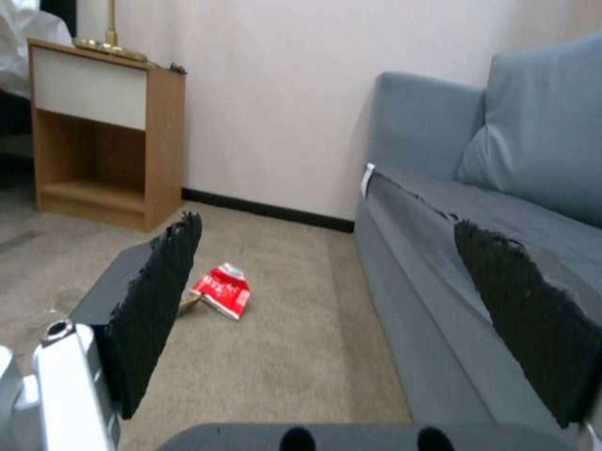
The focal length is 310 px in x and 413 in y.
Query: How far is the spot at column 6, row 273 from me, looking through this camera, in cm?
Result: 75.3 centimetres
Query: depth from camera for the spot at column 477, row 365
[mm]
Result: 377 millimetres
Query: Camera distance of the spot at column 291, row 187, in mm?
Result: 1458 millimetres
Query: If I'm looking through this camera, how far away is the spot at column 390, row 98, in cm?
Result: 122.1 centimetres
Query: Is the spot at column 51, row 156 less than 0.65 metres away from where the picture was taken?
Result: Nope
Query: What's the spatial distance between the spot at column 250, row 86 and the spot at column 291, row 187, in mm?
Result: 393 millimetres
